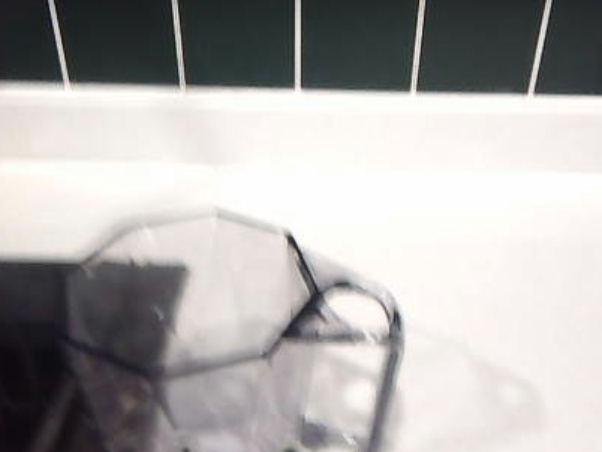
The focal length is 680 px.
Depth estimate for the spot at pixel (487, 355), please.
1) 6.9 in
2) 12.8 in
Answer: 2
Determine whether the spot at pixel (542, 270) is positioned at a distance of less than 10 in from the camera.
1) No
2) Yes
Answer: 1
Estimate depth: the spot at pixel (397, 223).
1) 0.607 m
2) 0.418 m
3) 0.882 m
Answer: 2
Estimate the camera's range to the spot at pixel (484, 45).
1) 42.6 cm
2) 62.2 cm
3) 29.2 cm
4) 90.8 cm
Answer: 1
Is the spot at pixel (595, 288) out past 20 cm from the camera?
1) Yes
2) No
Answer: 1
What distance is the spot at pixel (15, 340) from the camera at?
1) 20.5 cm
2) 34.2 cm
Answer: 2
